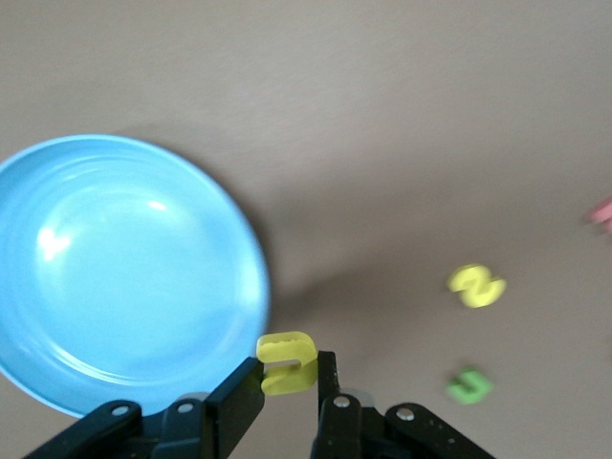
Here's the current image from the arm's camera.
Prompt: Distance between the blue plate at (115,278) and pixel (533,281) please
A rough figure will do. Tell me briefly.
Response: About 29 cm, straight-line.

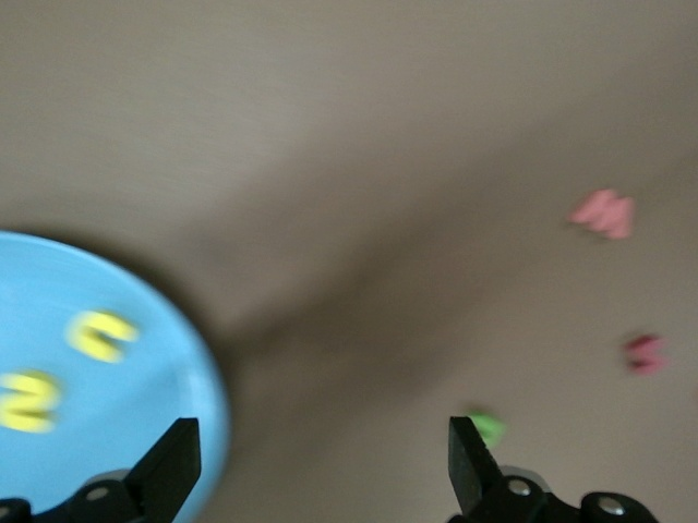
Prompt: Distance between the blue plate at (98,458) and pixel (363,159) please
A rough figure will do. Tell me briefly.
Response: About 22 cm, straight-line.

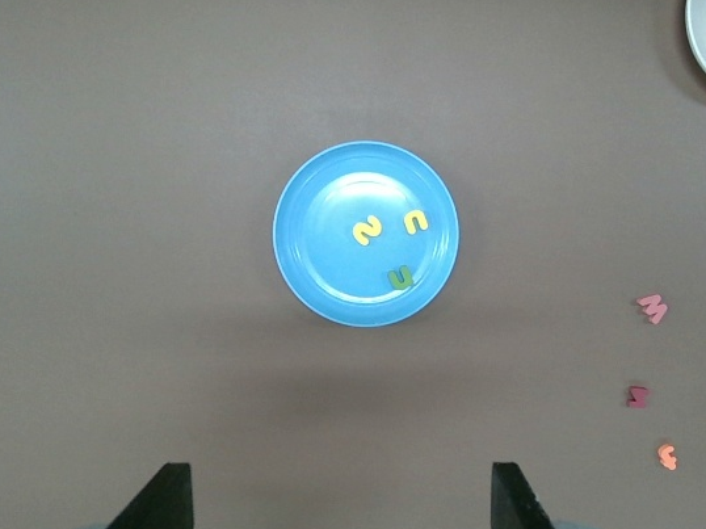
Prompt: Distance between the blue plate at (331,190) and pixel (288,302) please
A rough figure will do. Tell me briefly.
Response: About 13 cm, straight-line.

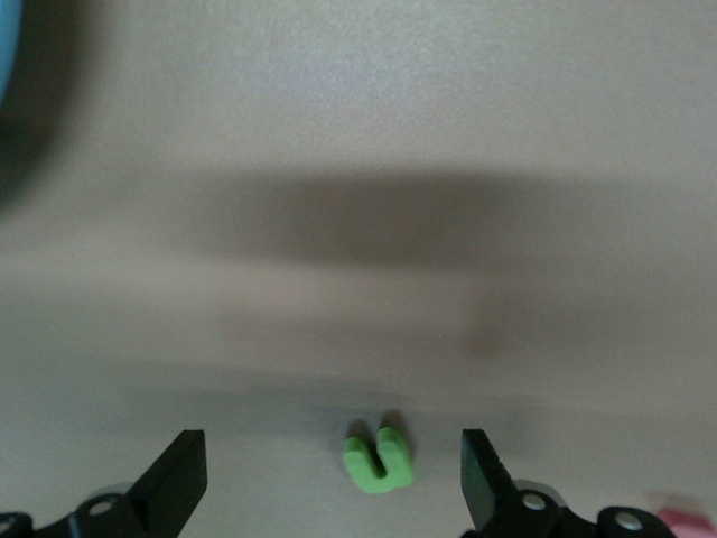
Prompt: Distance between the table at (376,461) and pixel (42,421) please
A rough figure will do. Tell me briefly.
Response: About 14 cm, straight-line.

